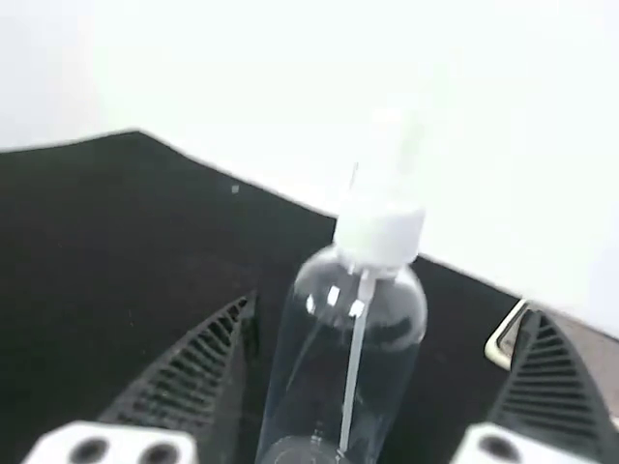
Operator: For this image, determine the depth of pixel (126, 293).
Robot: 26.2 centimeters
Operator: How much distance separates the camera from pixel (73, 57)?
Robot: 51.9 centimeters
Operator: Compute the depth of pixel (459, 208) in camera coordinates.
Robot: 36.7 centimeters
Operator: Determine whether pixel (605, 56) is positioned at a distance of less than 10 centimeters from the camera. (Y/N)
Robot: N
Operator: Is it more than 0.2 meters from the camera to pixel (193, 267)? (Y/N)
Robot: Y
